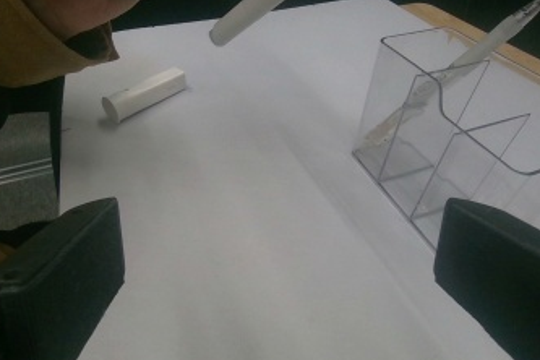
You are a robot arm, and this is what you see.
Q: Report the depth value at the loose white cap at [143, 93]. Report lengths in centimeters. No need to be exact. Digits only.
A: 35
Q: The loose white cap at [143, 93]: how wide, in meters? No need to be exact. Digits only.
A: 0.03
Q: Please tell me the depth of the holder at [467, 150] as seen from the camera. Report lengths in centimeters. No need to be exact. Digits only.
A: 19
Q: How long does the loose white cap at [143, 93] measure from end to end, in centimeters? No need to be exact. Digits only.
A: 9
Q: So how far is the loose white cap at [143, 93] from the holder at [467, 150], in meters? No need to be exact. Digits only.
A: 0.28
